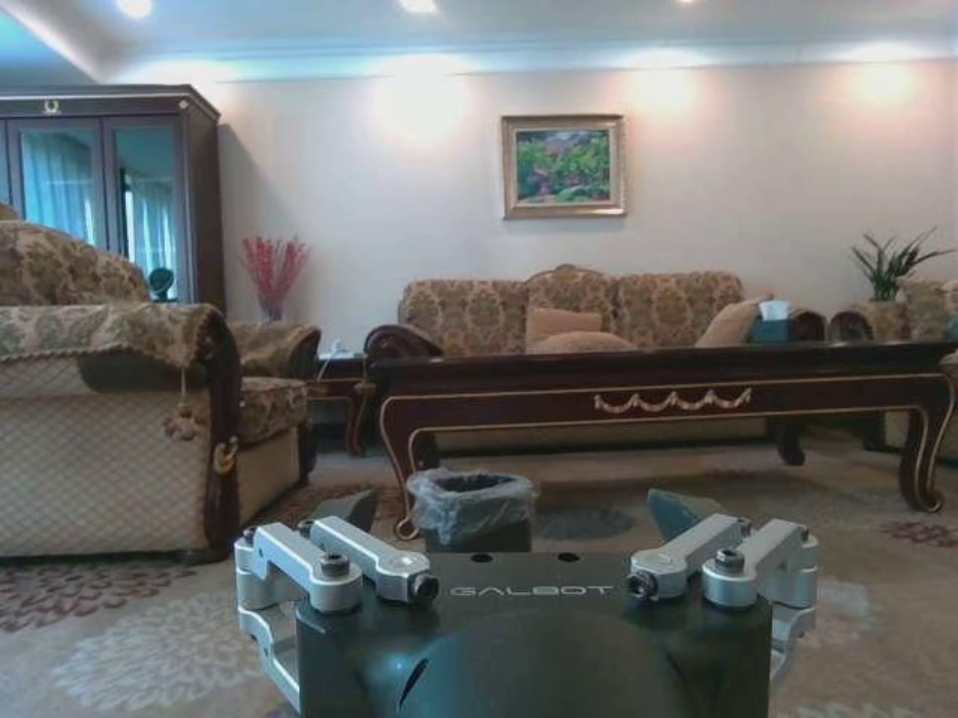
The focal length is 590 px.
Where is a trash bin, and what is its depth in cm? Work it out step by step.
Location: (472, 507)
Edges: (413, 510), (533, 510)
Apparent size = 533 - 413 = 120 px
True size ≈ 23.3 cm
Depth = focal length × true size / apparent size = 590 × 23.3 / 120 = 114.6 cm
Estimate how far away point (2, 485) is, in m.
1.50
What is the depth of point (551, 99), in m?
3.85
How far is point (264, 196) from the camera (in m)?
3.82
